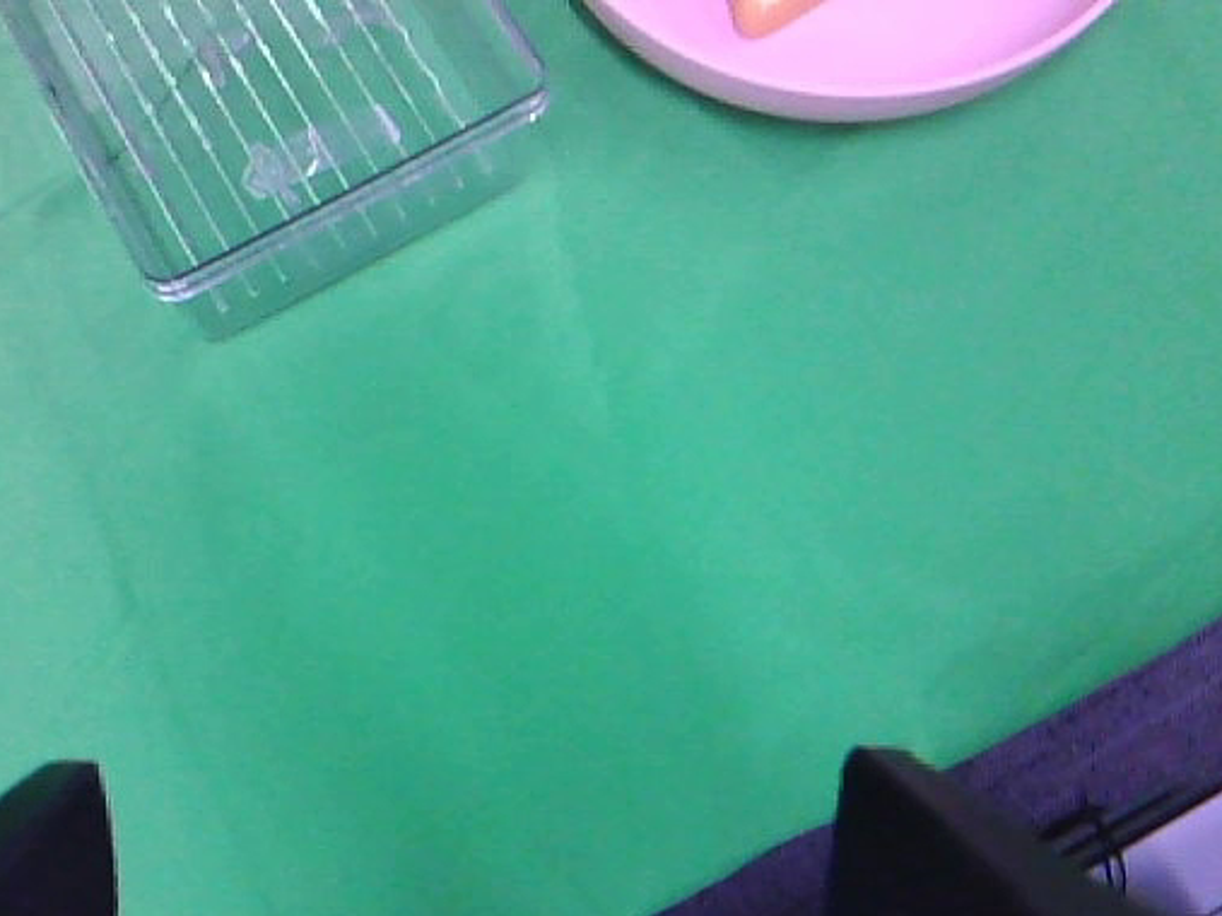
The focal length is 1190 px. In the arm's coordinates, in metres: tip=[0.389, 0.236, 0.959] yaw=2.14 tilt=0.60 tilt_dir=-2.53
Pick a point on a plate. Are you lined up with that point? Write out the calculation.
Plate: pixel (861, 59)
Going straight down, the gripper lands at: (472, 818)
Offset right in the image ≈ 0.127 m
Offset up in the image ≈ 0.247 m
Image right, in the arm's axes = (cos(yaw), sin(yaw)) = (cos(2.14), sin(2.14)) = (-0.539, 0.842)
Image up, in the arm's axes = (-sin(yaw), cos(yaw)) = (-0.842, -0.539)
Move = offset right * image right + offset up * image up = 0.127 * (-0.539, 0.842) + 0.247 * (-0.842, -0.539) = (-0.276, -0.026) m
Goal = tip + move = (0.389, 0.236) + (-0.276, -0.026) = (0.113, 0.210) m
Distance to move = sqrt((-0.276)^2 + (-0.026)^2) = 0.277 m
Lined up (within 0.02 m)? 0.277 >= 0.02, so no
